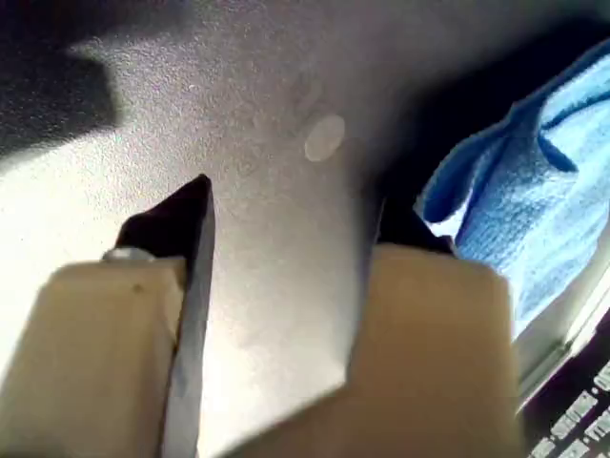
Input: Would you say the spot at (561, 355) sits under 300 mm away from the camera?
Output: Nope.
